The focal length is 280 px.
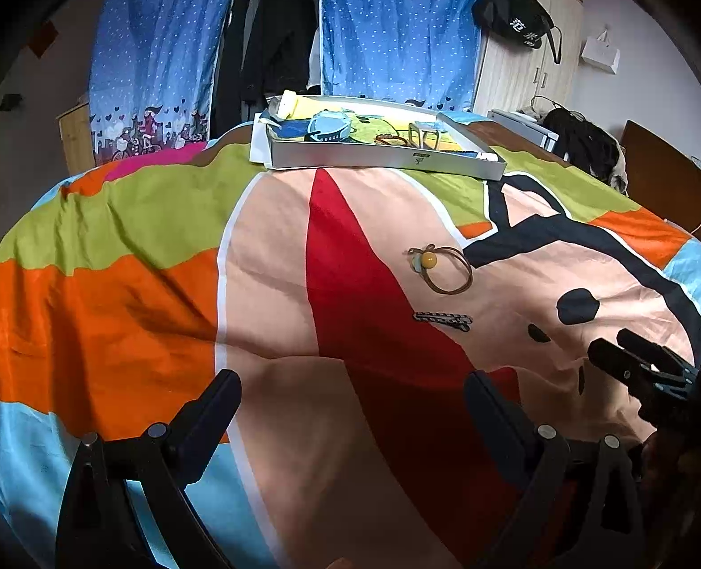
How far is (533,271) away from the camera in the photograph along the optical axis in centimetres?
30.0

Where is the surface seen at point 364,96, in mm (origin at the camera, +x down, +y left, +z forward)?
(-737, -56, 890)

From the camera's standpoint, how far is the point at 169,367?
0.140 metres

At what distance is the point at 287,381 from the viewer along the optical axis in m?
0.157

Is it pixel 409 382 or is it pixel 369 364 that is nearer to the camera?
pixel 409 382

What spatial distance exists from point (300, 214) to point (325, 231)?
31 millimetres

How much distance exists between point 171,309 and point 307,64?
1131 millimetres

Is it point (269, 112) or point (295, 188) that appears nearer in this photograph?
point (295, 188)

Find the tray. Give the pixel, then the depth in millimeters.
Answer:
[379, 157], 309 millimeters

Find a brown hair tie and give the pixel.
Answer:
(442,271)

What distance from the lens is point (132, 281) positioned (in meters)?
0.197

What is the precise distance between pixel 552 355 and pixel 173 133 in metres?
1.247

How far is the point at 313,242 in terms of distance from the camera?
0.269 metres

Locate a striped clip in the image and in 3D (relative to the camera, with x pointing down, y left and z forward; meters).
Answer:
(442, 321), at (0.035, -0.087, 0.247)

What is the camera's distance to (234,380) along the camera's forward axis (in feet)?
0.324

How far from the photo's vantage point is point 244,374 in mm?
152

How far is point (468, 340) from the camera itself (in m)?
0.233

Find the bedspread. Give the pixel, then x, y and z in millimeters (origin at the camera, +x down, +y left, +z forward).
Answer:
[125,284], at (-2, 210, 192)

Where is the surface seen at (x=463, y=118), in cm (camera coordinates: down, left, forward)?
(-45.8, -30.8, 60.3)

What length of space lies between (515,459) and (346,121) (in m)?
0.396

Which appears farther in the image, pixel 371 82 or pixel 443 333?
pixel 371 82
